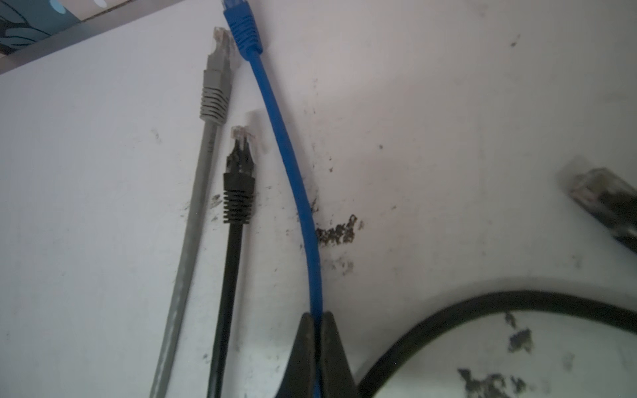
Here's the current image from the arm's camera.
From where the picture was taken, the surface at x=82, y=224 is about 0.135 m away.
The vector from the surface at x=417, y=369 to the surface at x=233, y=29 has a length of 0.170 m.
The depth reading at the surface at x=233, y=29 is 0.114 m.
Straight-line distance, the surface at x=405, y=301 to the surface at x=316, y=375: 0.045 m.
